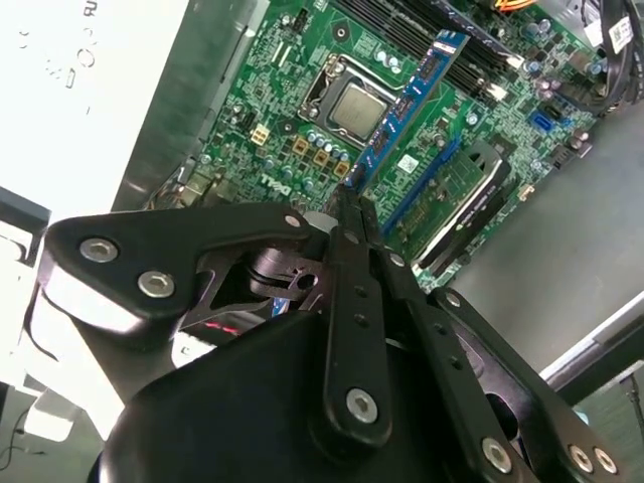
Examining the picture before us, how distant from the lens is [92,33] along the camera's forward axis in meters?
0.144

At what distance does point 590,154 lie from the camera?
28.7cm

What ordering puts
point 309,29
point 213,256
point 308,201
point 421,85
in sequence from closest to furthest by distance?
point 213,256 < point 421,85 < point 309,29 < point 308,201

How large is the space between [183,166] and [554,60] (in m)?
0.283

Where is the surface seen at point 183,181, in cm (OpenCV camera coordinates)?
(-10.7, -4.4, 31.2)

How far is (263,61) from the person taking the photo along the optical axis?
28.0 centimetres

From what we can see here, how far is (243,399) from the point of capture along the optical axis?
0.065 m

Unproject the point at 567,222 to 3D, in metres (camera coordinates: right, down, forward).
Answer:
(0.175, -0.011, 0.281)

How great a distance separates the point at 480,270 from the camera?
34.1cm

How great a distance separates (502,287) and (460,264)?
53 millimetres

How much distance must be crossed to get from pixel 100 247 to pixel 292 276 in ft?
0.195

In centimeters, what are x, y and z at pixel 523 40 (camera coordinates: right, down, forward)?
(13.8, -13.4, 26.7)

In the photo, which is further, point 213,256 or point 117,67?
point 117,67

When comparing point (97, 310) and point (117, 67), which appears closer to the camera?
point (97, 310)

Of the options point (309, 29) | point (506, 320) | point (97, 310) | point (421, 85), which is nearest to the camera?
point (97, 310)

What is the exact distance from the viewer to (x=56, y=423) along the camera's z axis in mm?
276

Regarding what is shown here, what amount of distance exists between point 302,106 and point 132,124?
0.505 feet

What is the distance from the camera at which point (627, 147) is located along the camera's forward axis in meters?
0.263

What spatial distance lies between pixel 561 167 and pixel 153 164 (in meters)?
0.291

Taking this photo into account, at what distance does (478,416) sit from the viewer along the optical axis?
75 mm

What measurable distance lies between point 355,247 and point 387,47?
201 millimetres

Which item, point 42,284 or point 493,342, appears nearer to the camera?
point 42,284

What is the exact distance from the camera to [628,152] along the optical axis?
26.1 cm
